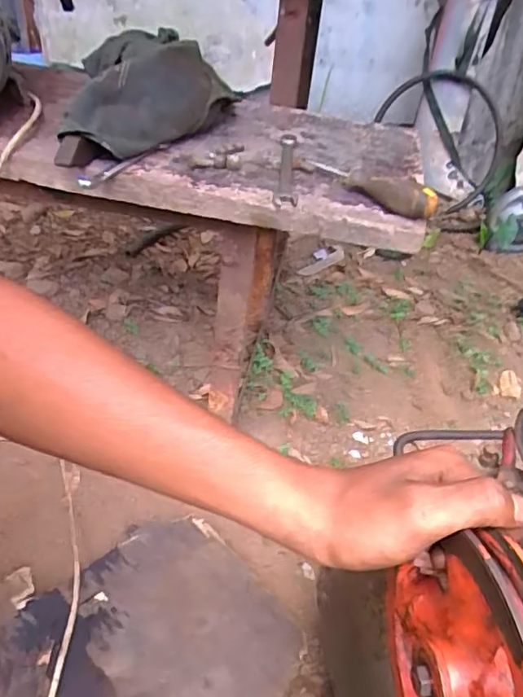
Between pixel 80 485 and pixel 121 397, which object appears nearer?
pixel 121 397

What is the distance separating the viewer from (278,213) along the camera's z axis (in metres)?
0.508

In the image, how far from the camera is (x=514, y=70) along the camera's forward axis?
3.694 feet

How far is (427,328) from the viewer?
1006mm

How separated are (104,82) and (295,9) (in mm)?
204

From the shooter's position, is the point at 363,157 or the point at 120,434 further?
the point at 363,157

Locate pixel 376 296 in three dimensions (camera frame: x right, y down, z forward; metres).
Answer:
(0.227, -0.102, 1.073)

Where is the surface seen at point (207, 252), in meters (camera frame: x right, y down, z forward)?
(-0.118, -0.208, 1.182)

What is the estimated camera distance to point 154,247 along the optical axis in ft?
3.835

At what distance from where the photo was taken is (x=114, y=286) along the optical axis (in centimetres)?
105.8

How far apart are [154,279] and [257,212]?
1.949 ft

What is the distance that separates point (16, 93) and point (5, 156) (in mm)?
137

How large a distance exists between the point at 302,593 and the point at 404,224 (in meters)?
0.455

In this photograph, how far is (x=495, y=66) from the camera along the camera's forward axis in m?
1.109

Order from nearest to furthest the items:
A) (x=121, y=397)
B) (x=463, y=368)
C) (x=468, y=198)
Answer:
1. (x=121, y=397)
2. (x=463, y=368)
3. (x=468, y=198)

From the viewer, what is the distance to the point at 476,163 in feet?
4.300

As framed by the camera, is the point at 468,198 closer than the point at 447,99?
No

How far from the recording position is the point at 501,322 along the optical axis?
3.344ft

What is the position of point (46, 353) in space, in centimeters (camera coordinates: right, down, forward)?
(-10.5, 0.3, 26.5)

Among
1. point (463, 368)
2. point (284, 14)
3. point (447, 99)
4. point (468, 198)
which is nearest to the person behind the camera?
point (284, 14)

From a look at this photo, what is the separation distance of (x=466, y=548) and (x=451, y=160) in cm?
119.0

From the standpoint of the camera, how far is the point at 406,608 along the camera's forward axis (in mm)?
301

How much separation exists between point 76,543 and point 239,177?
47.7 centimetres
